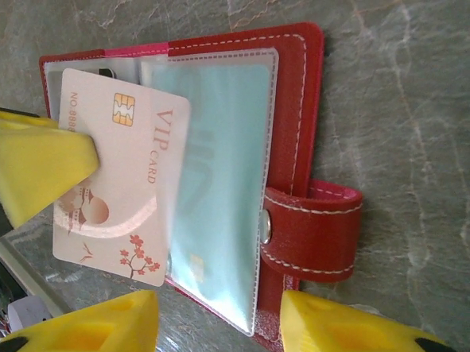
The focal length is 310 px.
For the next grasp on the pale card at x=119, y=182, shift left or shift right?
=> left
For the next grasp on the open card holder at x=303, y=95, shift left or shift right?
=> right
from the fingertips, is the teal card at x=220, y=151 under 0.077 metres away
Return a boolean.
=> true
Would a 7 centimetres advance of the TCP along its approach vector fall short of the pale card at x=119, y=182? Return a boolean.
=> false
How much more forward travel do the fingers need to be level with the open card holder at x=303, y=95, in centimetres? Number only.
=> 1.5
